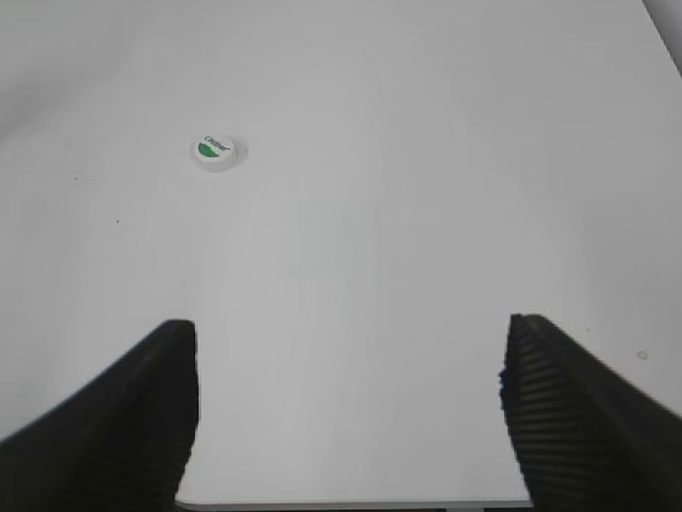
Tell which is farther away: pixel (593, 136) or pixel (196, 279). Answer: Pixel (593, 136)
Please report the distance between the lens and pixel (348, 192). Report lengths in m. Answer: Approximately 0.46 metres
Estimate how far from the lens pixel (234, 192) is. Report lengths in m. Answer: Approximately 0.46 metres
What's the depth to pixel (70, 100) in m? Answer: Approximately 0.51 metres
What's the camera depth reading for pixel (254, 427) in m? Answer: Approximately 0.36 metres
